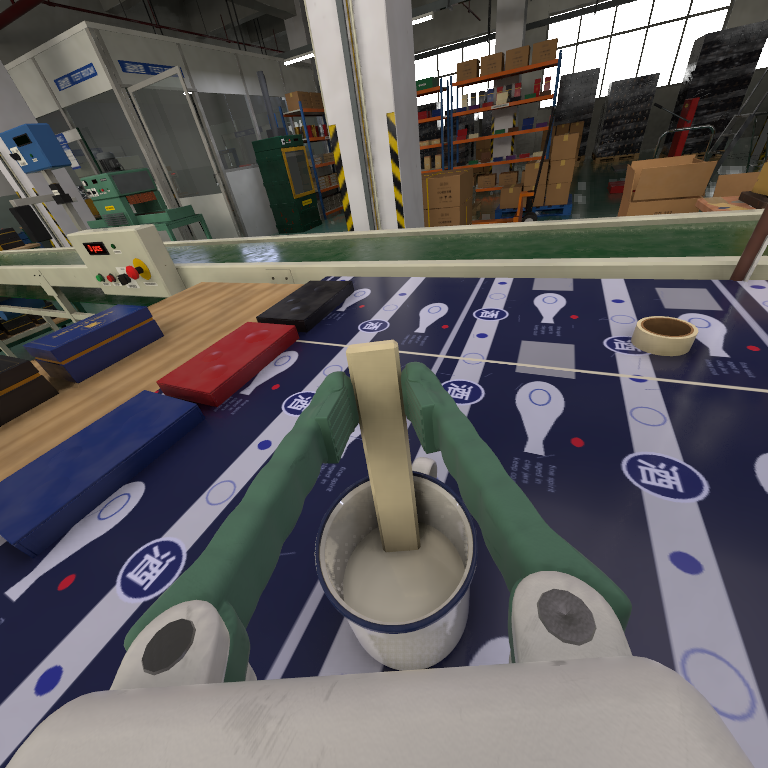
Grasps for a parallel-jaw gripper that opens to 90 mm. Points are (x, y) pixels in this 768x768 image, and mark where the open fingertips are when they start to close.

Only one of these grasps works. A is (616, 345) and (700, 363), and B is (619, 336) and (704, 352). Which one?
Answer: B

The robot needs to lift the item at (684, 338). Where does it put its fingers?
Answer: [[623, 333], [703, 348]]

